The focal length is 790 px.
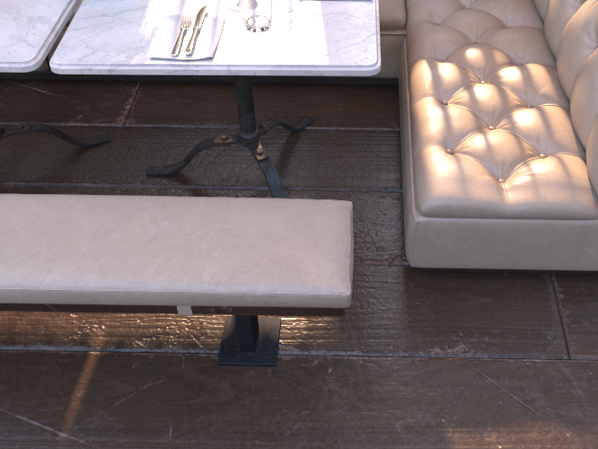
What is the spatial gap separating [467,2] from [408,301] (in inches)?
49.0

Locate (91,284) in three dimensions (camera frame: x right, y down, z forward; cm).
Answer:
(-45, 13, 179)

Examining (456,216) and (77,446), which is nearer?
(77,446)

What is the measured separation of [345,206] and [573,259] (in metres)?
0.69

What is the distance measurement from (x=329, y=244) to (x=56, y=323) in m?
0.85

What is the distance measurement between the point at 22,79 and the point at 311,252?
1768 millimetres

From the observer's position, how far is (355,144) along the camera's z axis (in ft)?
8.93

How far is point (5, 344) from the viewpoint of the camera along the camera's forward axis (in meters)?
2.18

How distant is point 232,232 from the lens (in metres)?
1.87

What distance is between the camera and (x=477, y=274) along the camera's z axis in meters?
2.27

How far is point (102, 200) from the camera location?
6.47 feet

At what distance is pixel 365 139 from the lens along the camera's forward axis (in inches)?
108

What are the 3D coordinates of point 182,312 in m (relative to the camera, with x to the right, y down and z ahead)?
(-0.26, 0.19, 1.83)

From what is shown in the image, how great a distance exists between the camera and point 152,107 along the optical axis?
2925 millimetres

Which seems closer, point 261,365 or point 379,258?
point 261,365

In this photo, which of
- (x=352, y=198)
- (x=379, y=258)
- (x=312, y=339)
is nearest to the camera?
(x=312, y=339)

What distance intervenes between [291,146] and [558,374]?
118cm

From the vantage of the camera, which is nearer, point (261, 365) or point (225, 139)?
point (261, 365)

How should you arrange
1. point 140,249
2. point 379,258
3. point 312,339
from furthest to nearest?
point 379,258, point 312,339, point 140,249

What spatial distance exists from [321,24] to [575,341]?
3.50 ft

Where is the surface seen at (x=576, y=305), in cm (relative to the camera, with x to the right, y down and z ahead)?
(77, 23, 217)

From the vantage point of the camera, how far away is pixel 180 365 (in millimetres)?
2098

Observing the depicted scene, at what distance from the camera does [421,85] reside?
244 centimetres
